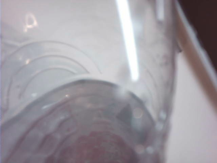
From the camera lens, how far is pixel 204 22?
0.49 meters

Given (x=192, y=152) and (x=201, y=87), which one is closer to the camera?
(x=192, y=152)

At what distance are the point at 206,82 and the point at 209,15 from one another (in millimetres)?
241

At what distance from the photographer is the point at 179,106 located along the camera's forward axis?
40.5 cm

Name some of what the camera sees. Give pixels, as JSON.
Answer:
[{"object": "blurred bottle", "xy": [85, 102]}]

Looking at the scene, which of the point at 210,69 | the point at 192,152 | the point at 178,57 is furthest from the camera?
the point at 210,69

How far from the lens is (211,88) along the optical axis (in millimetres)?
605

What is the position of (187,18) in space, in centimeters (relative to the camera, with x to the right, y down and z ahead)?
(25.2, -20.4, 50.7)

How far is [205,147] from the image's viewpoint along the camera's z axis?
1.483 ft

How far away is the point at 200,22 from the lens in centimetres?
49.4

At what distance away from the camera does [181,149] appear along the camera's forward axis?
36.4 centimetres

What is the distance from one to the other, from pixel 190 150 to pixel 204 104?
20.5 cm

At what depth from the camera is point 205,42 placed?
530 millimetres

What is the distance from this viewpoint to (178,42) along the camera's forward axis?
477mm

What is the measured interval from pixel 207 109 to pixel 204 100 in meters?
0.03

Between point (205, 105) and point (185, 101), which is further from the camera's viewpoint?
point (205, 105)

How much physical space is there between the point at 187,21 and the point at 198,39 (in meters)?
0.08

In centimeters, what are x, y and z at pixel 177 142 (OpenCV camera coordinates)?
(15.5, 14.3, 35.8)
